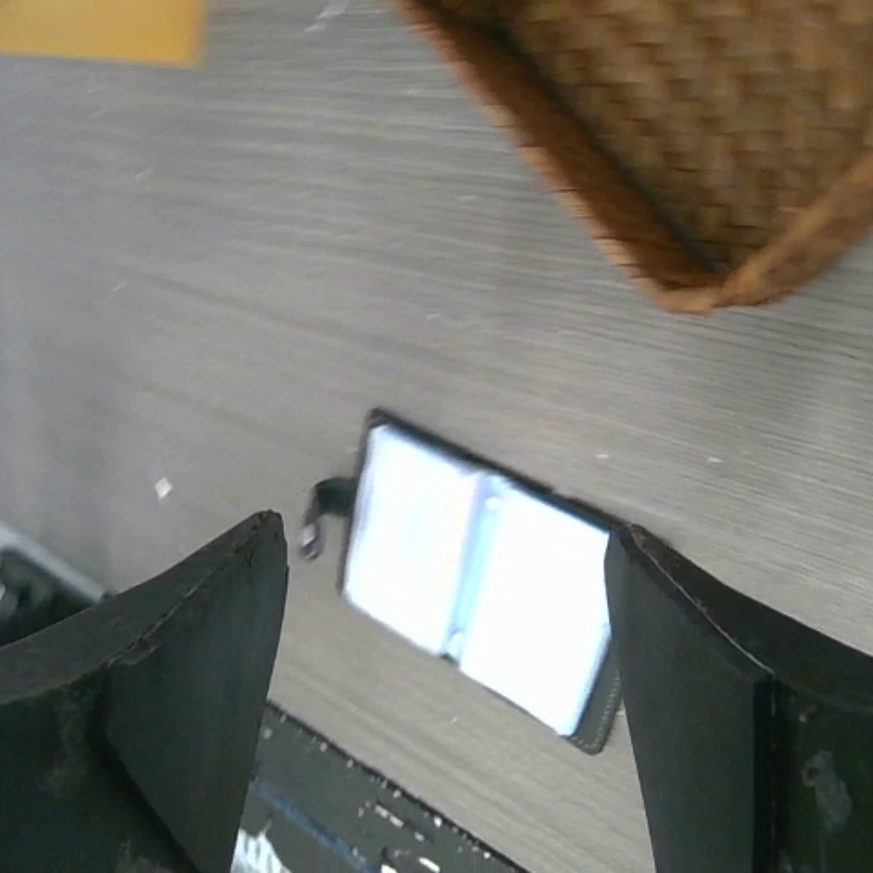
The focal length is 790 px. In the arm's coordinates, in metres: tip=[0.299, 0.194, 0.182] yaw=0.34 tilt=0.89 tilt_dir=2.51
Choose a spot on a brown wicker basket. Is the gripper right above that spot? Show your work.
Brown wicker basket: at (732, 126)
Spot straight below the gripper: (719, 414)
Offset right in the picture ≈ 0.000 m
Offset up in the picture ≈ 0.100 m
Picture right, in the arm's axes = (cos(yaw), sin(yaw)) = (cos(0.34), sin(0.34)) = (0.943, 0.333)
Picture up, in the arm's axes = (-sin(yaw), cos(yaw)) = (-0.333, 0.943)
Move = offset right * picture right + offset up * picture up = 0.000 * (0.943, 0.333) + 0.100 * (-0.333, 0.943) = (-0.033, 0.094) m
Goal = tip + move = (0.299, 0.194) + (-0.033, 0.094) = (0.266, 0.288) m
Distance to move = sqrt((-0.033)^2 + 0.094^2) = 0.100 m
Lined up (within 0.02 m)? 0.100 >= 0.02, so no
